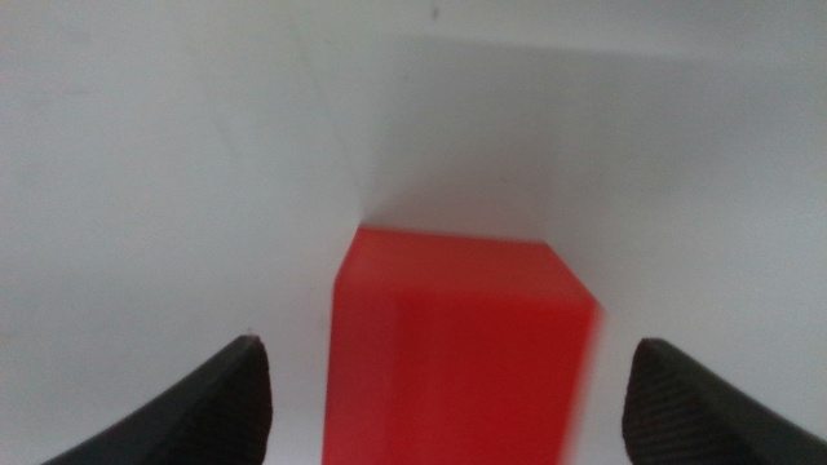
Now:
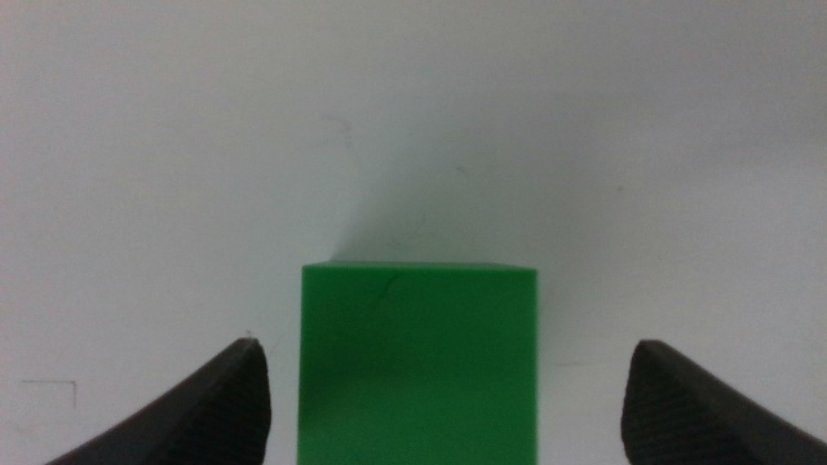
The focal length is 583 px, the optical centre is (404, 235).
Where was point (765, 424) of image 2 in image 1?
on the gripper
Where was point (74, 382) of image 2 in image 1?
out of view
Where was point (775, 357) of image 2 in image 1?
out of view
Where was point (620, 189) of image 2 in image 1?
out of view
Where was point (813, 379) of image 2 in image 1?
out of view
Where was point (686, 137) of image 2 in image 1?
out of view
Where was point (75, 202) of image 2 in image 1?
out of view
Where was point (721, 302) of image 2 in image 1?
out of view
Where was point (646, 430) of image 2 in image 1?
on the gripper
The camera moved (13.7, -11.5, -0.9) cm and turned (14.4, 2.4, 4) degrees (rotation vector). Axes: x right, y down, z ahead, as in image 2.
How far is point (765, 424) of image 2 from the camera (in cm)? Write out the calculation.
Match in image 1: it moves with the camera, so can't triangulate
Estimated depth ~ 8.4 cm
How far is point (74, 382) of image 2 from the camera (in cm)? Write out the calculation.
Match in image 1: out of view, so can't triangulate
Estimated depth ~ 15.9 cm
